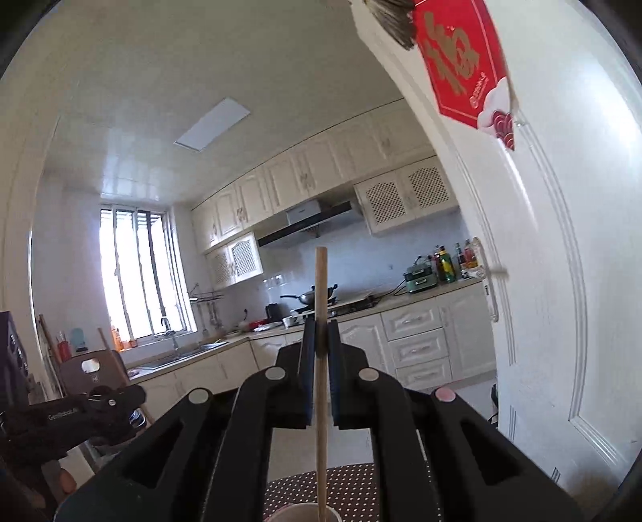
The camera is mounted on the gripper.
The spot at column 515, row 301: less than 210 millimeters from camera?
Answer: No.
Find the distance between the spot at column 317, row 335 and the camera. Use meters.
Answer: 0.114 meters.
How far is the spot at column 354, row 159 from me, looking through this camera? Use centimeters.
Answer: 185.9 centimeters.
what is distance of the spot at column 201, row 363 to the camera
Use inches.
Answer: 61.6 inches.
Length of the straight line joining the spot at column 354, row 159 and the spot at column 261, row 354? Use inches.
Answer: 72.1 inches.
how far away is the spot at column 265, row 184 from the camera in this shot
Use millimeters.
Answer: 2186 millimeters.
